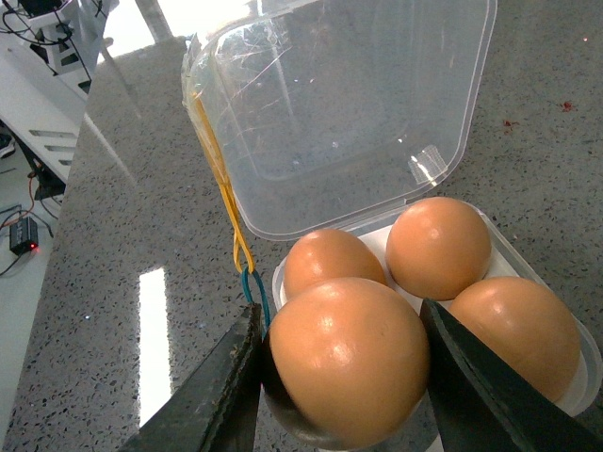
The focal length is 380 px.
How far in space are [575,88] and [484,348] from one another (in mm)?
285

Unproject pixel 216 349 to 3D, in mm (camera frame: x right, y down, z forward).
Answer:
(-18, 25, 78)

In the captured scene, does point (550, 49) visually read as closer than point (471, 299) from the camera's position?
No

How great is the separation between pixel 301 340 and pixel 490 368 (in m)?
0.038

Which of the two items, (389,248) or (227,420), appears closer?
(227,420)

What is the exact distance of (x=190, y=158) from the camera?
0.311 metres

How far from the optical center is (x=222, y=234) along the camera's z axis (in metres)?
0.247

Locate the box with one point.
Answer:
[377, 123]

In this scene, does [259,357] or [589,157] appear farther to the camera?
[589,157]

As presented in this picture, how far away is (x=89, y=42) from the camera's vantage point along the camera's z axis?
1.292 metres

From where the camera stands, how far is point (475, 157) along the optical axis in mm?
249

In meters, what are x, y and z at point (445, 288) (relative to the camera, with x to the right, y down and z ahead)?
(0.056, 0.023, 0.146)

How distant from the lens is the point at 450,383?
0.079 metres

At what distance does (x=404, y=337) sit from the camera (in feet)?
0.271

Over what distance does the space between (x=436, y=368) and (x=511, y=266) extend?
0.100m

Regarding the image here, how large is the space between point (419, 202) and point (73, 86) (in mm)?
1536

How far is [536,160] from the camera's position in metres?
0.235

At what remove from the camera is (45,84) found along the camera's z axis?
130.1cm
